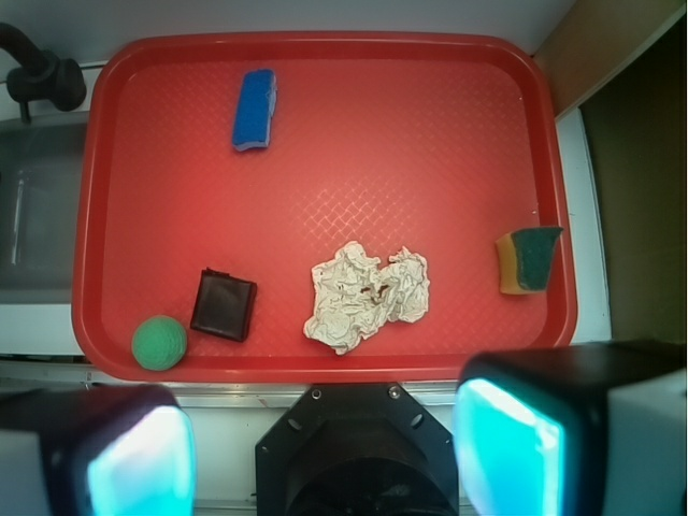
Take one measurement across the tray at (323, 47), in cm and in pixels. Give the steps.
Physical size: about 41.9 cm
Edges: (80, 207), (564, 207)
Size in the image = 564 - 80 = 484 px
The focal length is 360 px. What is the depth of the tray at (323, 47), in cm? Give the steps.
Distance = focal length * physical size / size in the image = 360 * 41.9 / 484 = 31.2 cm
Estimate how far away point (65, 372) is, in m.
0.293
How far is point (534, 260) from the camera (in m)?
0.282
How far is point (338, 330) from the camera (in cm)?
28.3
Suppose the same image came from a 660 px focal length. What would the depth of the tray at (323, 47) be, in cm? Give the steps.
Distance = focal length * physical size / size in the image = 660 * 41.9 / 484 = 57.1 cm
